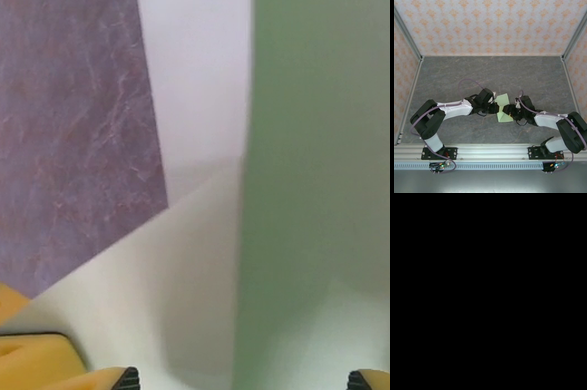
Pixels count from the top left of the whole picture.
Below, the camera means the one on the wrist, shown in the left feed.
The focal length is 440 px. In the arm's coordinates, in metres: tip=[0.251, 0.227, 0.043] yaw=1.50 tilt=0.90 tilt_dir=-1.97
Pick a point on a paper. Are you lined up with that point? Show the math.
Paper: at (349, 183)
Spot straight below the gripper: (329, 346)
Error right in the image: about 0.004 m
Error up in the image: about 0.042 m
Image right, in the arm's axes = (cos(yaw), sin(yaw)) = (cos(1.50), sin(1.50)) = (0.071, 0.997)
Image up, in the arm's axes = (-sin(yaw), cos(yaw)) = (-0.997, 0.071)
Move = error right * image right + error up * image up = 0.004 * (0.071, 0.997) + 0.042 * (-0.997, 0.071) = (-0.042, 0.007) m
Goal = tip + move = (0.251, 0.227) + (-0.042, 0.007) = (0.209, 0.234) m
Length of the move = sqrt((-0.042)^2 + 0.007^2) = 0.043 m
Lined up (within 0.02 m)? 0.043 >= 0.02, so no
